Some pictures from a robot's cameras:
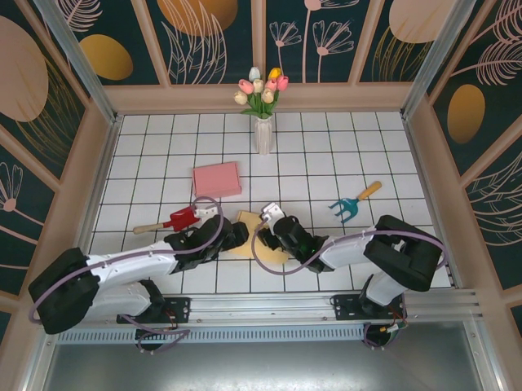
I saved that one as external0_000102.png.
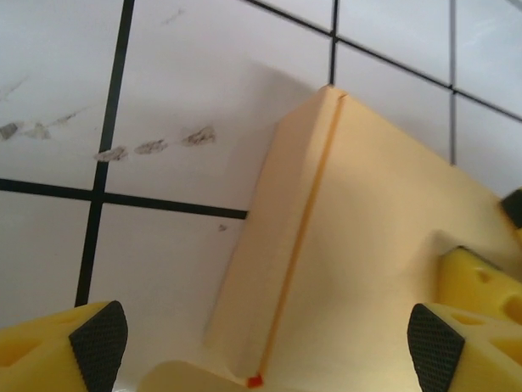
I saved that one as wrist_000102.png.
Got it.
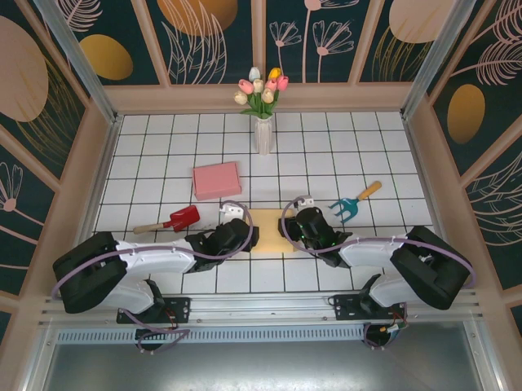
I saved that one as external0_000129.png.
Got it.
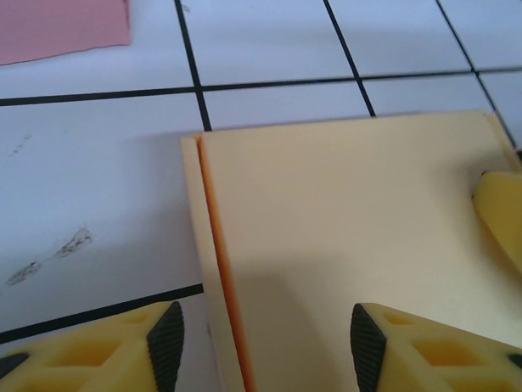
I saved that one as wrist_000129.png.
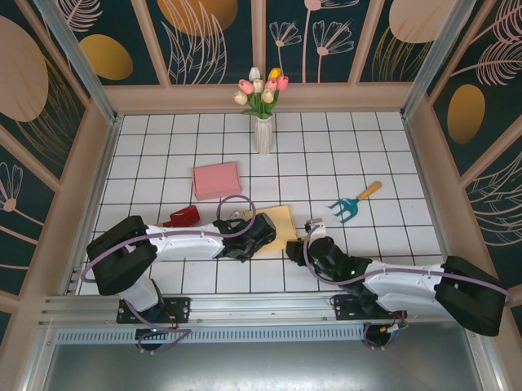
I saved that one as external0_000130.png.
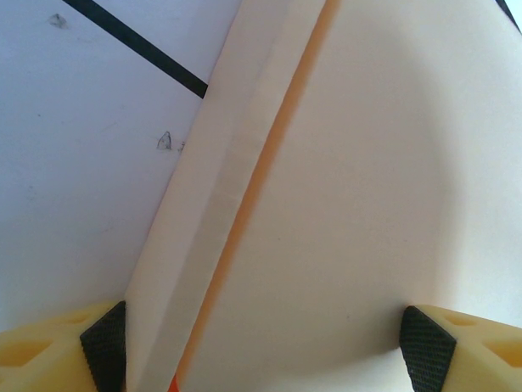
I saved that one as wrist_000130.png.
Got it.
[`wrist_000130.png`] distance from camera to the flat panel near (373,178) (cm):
11.4
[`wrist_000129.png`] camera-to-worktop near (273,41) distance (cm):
20.1
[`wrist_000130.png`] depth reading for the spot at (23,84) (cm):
7.3
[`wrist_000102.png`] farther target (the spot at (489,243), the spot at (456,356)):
spot at (489,243)
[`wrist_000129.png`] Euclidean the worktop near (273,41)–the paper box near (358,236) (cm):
14.5
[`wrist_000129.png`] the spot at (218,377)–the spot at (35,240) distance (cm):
9.1
